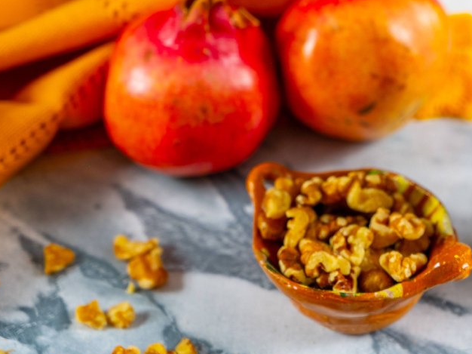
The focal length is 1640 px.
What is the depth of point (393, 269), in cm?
58.2
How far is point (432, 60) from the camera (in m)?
0.670
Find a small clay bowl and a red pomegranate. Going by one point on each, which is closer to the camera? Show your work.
Small clay bowl: pixel (375, 302), depth: about 57.7 cm
Red pomegranate: pixel (191, 87), depth: about 64.0 cm
Comparison: 57.7 < 64.0
Closer: small clay bowl
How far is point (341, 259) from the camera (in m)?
0.587
